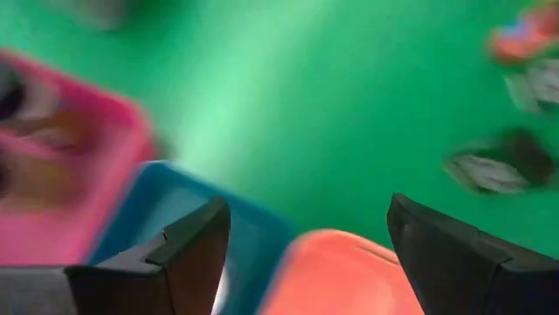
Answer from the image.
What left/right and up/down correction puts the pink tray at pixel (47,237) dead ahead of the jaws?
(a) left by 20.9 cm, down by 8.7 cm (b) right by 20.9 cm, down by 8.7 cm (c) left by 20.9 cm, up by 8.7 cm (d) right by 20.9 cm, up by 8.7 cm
a
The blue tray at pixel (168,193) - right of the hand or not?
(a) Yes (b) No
b
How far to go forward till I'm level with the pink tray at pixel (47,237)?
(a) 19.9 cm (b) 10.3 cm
b
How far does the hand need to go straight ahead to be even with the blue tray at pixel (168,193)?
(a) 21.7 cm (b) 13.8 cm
b
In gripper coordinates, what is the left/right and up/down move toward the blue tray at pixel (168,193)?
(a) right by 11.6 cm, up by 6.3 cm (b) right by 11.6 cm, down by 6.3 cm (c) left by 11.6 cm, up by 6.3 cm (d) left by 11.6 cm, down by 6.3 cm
d
